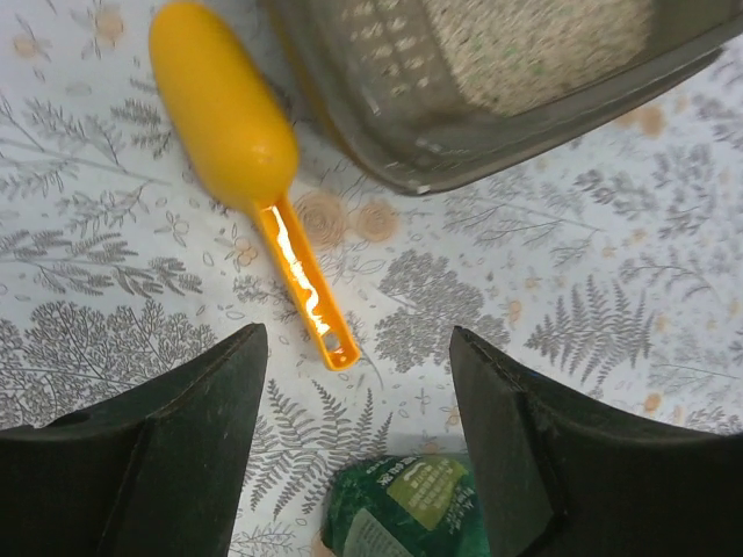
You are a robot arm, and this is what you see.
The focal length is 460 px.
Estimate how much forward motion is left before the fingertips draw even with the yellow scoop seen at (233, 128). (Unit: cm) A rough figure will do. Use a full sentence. Only counting the approach direction, the yellow scoop seen at (233, 128) is forward of the fingertip plane by 13 centimeters.
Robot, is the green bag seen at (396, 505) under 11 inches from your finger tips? Yes.
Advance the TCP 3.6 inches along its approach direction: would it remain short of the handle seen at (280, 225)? Yes.
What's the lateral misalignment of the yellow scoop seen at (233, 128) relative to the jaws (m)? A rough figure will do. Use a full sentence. I need to move sideways to line up with the yellow scoop seen at (233, 128), and the move is 0.07 meters to the left.
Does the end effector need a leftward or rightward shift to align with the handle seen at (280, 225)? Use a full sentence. From the hand's current position, the handle seen at (280, 225) is to the left.
